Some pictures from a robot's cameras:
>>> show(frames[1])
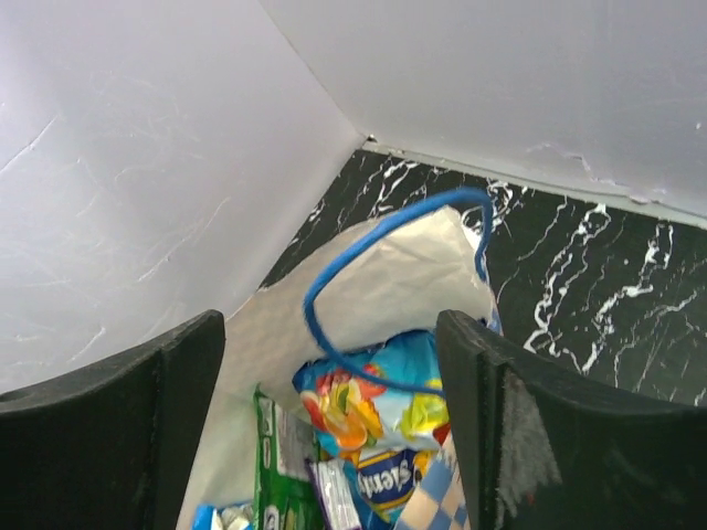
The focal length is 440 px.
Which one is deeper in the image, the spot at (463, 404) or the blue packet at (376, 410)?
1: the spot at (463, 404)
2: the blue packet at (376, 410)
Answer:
2: the blue packet at (376, 410)
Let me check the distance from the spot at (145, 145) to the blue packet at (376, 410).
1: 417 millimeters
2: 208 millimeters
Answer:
1: 417 millimeters
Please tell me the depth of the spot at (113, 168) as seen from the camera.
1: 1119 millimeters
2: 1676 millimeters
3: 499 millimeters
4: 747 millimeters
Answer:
3: 499 millimeters
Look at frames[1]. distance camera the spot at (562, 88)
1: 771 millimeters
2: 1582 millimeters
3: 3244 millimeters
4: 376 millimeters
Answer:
4: 376 millimeters
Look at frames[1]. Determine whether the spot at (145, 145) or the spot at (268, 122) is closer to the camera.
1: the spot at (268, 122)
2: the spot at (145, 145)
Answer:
2: the spot at (145, 145)
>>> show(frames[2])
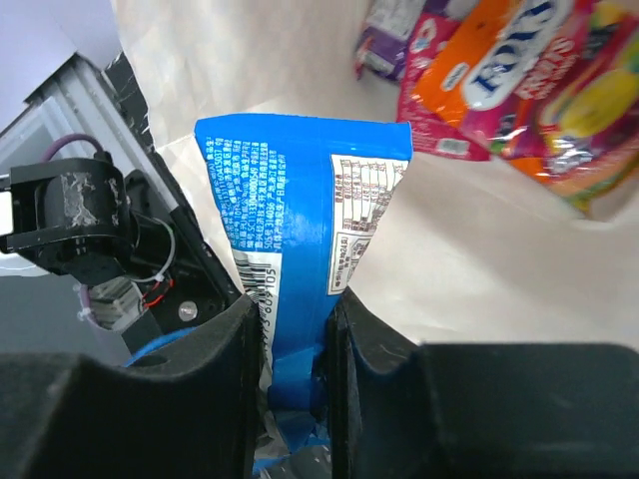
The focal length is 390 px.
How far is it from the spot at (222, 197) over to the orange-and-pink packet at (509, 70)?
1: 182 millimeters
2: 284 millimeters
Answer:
2: 284 millimeters
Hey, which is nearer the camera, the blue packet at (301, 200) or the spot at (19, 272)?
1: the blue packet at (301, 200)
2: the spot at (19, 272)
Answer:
1: the blue packet at (301, 200)
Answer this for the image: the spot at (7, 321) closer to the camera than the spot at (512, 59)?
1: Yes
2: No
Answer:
2: No
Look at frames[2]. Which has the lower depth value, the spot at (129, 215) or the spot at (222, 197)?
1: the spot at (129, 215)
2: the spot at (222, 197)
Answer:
2: the spot at (222, 197)
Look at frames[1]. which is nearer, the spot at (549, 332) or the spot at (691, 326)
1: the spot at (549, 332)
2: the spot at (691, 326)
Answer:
2: the spot at (691, 326)
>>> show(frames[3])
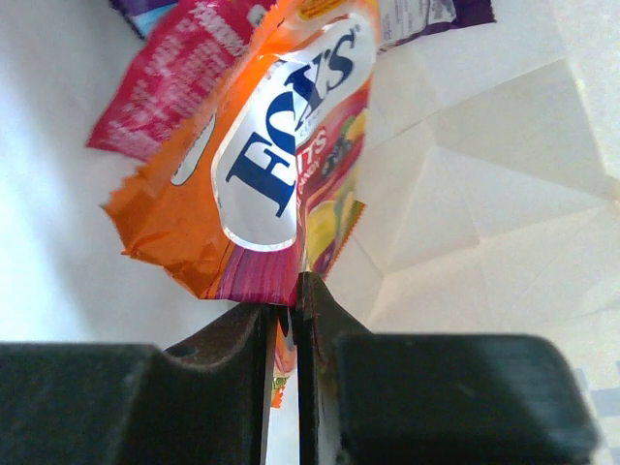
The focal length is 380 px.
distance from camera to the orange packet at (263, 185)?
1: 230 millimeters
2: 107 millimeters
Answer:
2: 107 millimeters
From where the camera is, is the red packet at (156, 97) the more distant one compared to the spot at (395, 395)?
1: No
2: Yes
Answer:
2: Yes
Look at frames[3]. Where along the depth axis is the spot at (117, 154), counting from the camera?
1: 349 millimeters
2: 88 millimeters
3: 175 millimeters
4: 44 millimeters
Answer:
3: 175 millimeters
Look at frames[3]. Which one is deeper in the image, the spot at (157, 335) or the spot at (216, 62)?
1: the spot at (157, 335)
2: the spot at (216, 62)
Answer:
1: the spot at (157, 335)
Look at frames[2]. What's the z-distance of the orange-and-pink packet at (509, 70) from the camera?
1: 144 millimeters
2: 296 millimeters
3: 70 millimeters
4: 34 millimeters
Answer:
2: 296 millimeters
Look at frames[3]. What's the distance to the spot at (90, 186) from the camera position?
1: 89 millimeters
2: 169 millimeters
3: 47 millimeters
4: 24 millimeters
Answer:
2: 169 millimeters
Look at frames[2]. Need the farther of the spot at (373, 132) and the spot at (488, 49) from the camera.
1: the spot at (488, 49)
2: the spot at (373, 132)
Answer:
1: the spot at (488, 49)
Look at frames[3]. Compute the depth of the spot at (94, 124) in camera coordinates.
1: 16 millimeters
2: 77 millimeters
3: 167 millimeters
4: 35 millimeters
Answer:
3: 167 millimeters
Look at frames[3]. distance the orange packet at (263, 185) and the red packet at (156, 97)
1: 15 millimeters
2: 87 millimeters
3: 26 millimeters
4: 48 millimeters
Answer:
2: 87 millimeters
